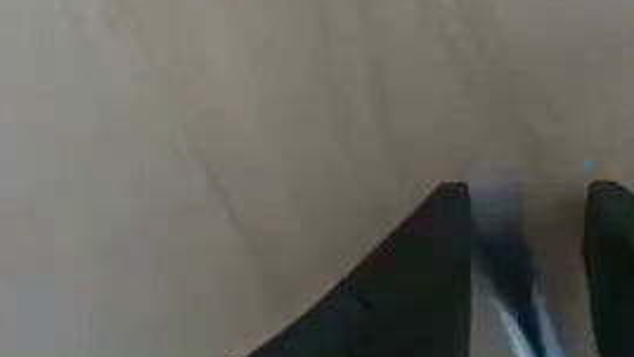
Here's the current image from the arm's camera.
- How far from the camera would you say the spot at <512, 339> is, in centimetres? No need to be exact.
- Roughly 11 cm
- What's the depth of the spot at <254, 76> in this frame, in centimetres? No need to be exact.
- Roughly 12 cm
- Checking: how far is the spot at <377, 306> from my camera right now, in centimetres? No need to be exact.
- Roughly 7 cm
